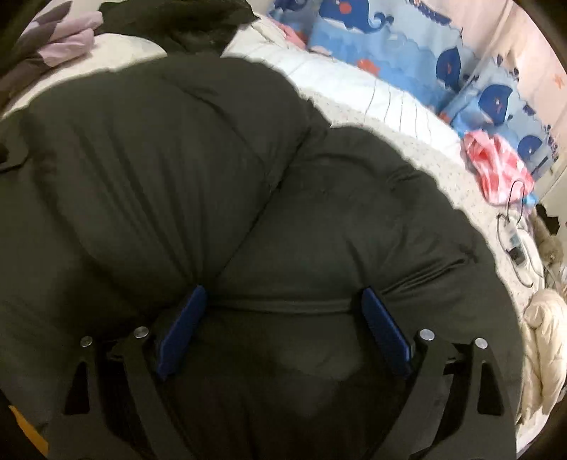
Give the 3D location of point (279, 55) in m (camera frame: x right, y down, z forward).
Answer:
(-0.008, -0.463, 0.442)

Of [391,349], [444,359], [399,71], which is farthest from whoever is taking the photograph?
[399,71]

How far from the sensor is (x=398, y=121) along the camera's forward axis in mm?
387

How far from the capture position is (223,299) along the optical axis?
0.113m

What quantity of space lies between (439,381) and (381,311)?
5.1 cm

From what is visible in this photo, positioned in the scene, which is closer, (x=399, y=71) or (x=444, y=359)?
(x=444, y=359)

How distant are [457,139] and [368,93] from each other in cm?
29.9

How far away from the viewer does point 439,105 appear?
59.7cm

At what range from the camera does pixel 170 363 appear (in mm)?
68

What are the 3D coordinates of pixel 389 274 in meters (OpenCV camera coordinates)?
(0.069, 0.028, 0.125)

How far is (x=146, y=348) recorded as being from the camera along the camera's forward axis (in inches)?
2.62

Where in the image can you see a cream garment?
(546, 318)

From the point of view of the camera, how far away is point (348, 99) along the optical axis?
0.385 meters

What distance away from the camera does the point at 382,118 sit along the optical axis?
1.236 feet

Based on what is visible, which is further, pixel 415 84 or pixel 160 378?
pixel 415 84

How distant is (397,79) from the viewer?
0.600 m

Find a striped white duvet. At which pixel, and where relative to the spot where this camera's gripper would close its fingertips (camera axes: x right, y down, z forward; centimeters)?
(354,88), offset (17.0, -37.0, 28.7)

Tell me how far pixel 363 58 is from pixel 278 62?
42.7 cm

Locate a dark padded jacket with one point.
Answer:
(149, 170)

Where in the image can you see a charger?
(513, 247)

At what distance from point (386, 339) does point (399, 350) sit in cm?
1.2

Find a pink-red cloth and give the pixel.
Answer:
[496, 159]
